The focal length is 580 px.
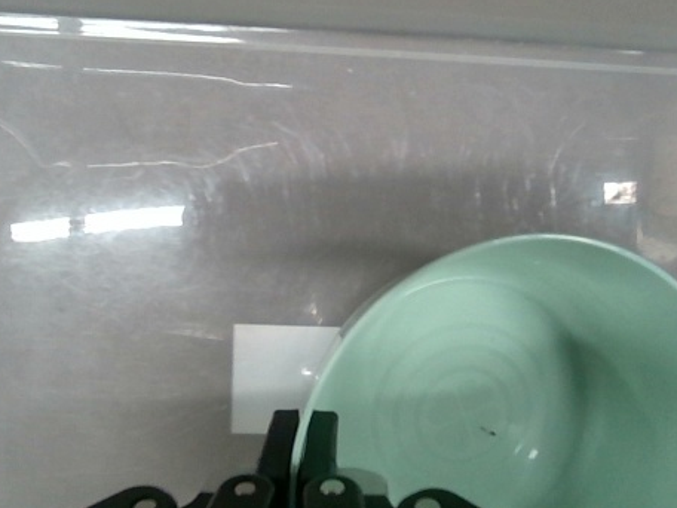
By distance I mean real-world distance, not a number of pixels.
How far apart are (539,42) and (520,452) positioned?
0.427 ft

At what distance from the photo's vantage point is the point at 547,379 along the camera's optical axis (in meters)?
0.182

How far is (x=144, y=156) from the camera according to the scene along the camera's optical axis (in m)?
0.175

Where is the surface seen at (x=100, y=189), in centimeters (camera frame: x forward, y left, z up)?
(17.5, 7.3, 2.0)

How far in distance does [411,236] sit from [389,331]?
0.031 m

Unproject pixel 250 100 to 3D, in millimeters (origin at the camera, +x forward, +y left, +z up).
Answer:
(176, 27, 47)

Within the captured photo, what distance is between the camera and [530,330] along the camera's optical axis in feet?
0.588

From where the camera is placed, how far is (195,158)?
0.176 meters

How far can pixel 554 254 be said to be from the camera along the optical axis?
0.495 feet

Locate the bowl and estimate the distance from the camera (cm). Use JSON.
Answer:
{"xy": [557, 407], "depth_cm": 18.2}

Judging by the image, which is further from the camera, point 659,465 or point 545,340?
point 545,340

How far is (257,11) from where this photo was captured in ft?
0.566

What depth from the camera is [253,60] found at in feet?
0.573

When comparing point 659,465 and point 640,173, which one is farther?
point 640,173

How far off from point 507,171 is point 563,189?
1.9 centimetres

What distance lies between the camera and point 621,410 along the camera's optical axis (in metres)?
0.171

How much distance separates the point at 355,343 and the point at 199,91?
90 mm
